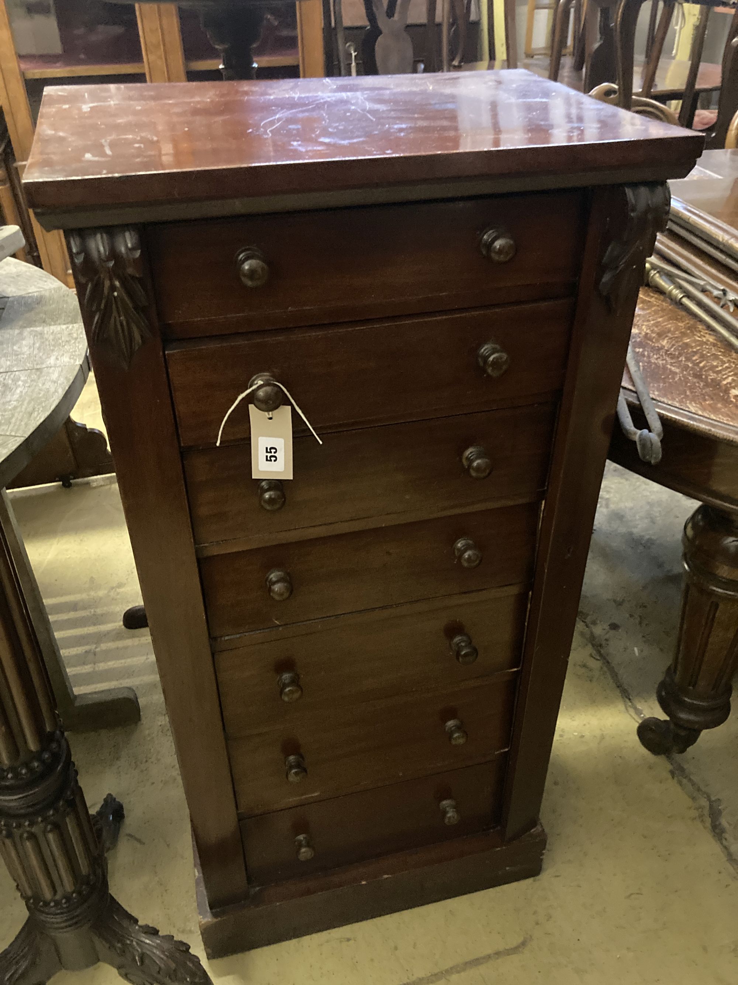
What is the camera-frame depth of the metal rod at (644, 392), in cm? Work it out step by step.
Opposite edges: (627, 349), (660, 439)
Real span parallel to the image plane: about 12.3 cm
Apparent span = sqrt((660 - 627)^2 + (439 - 349)^2) = 96 px
Focal length: about 760 px
Distance from the camera = focal length * real span / apparent span = 760 * 12.3 / 96 = 97.4 cm
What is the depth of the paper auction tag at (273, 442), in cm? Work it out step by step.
Opposite edges: (279, 406), (282, 479)
Real span parallel to the image plane: about 7.2 cm
Apparent span = sqrt((282 - 279)^2 + (479 - 406)^2) = 73 px
Distance from the camera = focal length * real span / apparent span = 760 * 7.2 / 73 = 75.0 cm
